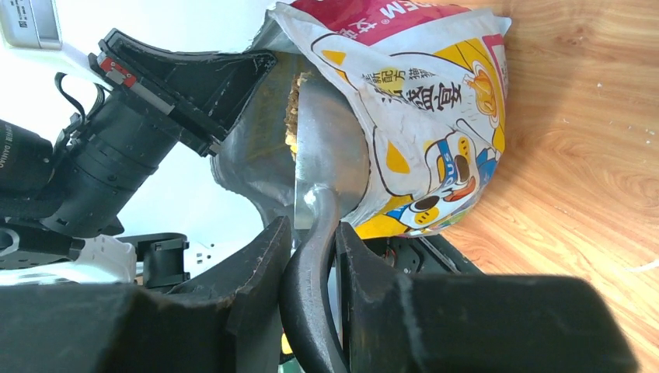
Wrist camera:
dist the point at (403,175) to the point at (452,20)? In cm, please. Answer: It comes to 18.7 centimeters.
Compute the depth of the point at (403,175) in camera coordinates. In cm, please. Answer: Looks like 22.6 centimeters.
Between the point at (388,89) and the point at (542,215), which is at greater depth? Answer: My answer is the point at (542,215).
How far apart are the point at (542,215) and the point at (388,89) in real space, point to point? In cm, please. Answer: 22.7 centimeters or so.
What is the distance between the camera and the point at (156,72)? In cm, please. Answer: Depth: 22.9 centimeters.
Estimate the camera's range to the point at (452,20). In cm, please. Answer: It's roughly 31.6 centimeters from the lens.
